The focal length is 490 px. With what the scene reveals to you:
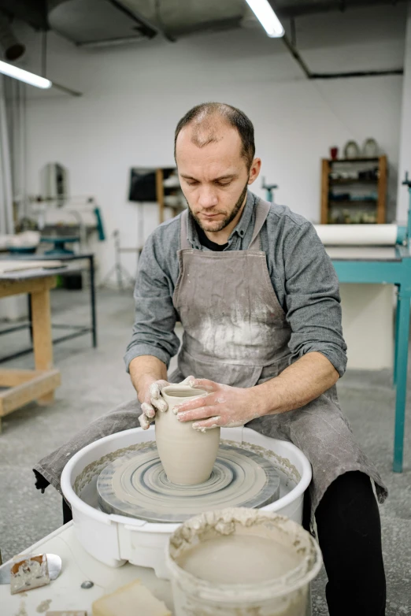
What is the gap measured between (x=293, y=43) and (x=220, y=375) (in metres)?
5.98

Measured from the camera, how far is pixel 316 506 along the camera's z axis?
87cm

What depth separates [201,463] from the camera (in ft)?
3.02

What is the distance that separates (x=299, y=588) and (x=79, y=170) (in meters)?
7.45

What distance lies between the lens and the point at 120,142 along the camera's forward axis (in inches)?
278

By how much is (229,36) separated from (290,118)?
4.39ft

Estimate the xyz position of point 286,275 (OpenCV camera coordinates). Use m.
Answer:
(0.20, -0.08, 1.18)

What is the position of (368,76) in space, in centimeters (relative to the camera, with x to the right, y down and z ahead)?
(194, -275, 582)

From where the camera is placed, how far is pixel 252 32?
624cm

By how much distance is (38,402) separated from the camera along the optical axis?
2639mm

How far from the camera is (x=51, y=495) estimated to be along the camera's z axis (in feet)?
5.72

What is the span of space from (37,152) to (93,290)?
4.61 metres

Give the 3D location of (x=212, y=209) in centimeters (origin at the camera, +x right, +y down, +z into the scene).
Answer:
(2, -23, 114)

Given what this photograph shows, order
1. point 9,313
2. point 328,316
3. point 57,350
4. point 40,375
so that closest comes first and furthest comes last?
point 328,316 < point 40,375 < point 57,350 < point 9,313

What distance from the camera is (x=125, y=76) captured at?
6.91 metres

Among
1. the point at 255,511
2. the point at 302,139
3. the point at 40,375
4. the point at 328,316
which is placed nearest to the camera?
the point at 255,511

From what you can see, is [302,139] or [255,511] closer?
[255,511]

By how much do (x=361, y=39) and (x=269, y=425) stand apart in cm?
607

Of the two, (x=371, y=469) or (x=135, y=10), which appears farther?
(x=135, y=10)

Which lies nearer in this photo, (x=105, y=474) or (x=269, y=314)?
(x=105, y=474)

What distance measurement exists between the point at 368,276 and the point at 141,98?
5.92 metres

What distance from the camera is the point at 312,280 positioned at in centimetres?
115

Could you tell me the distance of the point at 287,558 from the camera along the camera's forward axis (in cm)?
66
